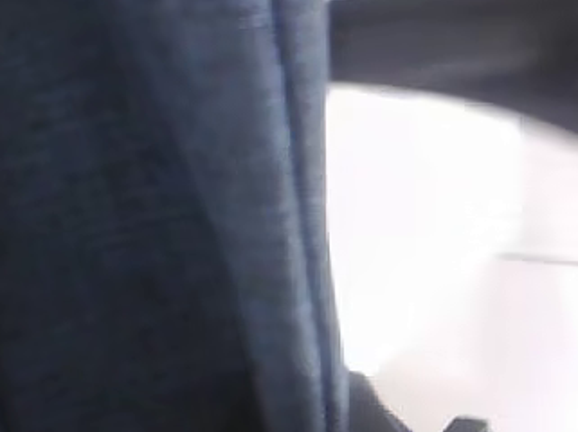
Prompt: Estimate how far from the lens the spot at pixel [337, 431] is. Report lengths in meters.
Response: 0.098

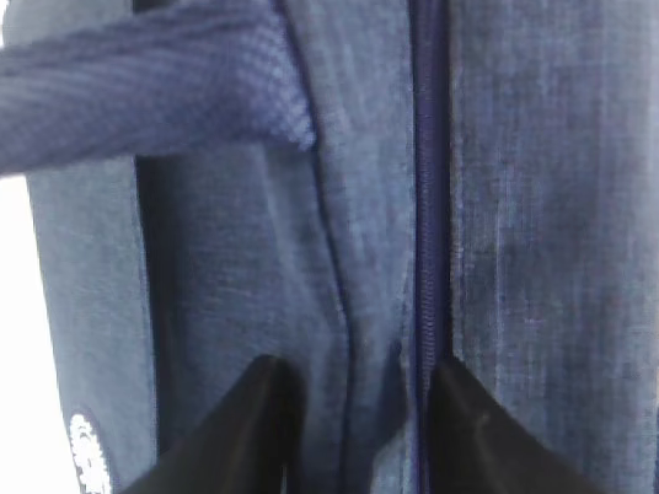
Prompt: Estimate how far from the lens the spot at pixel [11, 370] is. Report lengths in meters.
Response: 0.259

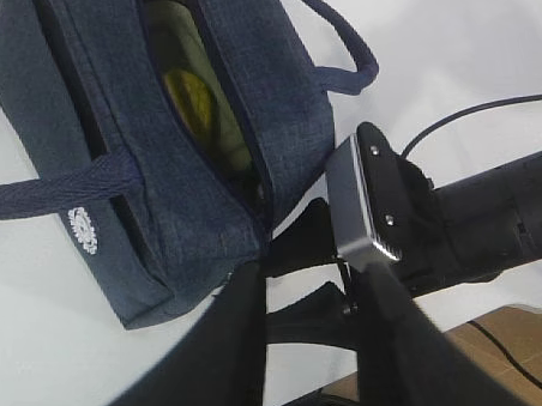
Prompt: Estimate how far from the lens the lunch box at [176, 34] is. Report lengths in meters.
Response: 0.384

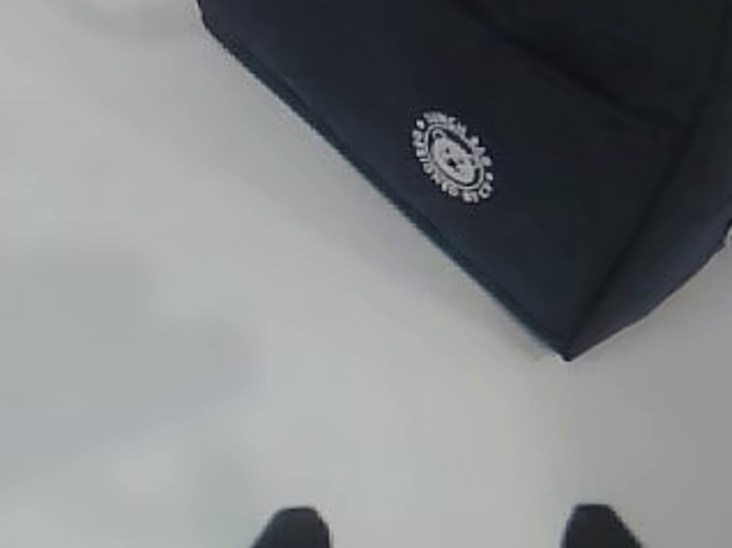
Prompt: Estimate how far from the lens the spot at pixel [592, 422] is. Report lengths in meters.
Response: 0.385

